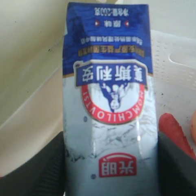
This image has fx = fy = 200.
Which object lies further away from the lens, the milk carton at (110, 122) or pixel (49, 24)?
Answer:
Pixel (49, 24).
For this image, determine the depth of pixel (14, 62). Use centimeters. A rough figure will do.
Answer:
33 centimeters.
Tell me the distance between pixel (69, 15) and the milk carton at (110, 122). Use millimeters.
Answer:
59 millimeters.
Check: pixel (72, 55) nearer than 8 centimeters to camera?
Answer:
No.
